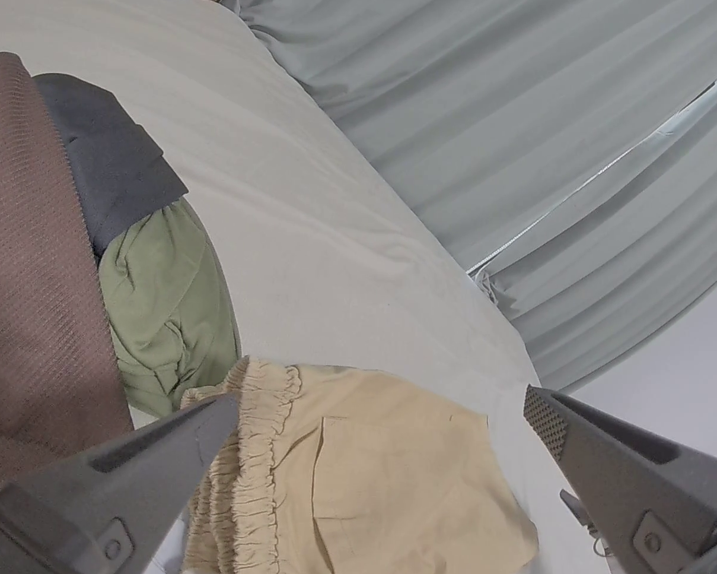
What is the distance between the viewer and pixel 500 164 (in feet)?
3.343

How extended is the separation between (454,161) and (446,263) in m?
0.379

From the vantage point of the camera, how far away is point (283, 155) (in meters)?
0.472

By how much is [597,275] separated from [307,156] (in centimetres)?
152.5

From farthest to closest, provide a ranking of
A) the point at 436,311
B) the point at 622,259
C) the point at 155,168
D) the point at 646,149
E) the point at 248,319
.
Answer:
the point at 622,259, the point at 646,149, the point at 436,311, the point at 248,319, the point at 155,168

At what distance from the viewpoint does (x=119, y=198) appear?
15.4 centimetres

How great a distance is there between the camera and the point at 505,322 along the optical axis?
1.402m

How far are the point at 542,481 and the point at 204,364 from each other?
0.757m

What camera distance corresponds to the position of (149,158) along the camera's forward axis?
18.9 cm

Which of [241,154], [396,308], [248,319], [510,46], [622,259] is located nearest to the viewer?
[248,319]

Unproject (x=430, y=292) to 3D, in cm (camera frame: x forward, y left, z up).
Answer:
(69.6, -16.4, -1.5)

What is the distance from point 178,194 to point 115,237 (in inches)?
3.13

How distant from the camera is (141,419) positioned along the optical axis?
0.150 m

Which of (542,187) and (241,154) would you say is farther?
(542,187)

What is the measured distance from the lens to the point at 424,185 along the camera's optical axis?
1103mm

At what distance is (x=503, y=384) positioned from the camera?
0.762 m

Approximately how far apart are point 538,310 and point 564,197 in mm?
640

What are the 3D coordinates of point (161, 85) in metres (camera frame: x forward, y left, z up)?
(0.288, 0.245, 0.235)

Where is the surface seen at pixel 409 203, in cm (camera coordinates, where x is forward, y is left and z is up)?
(115.3, -19.8, 32.3)

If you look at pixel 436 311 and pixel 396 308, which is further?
pixel 436 311

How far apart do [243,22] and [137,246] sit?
0.998 metres

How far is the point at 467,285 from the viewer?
1.145 metres

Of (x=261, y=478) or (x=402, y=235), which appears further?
(x=402, y=235)
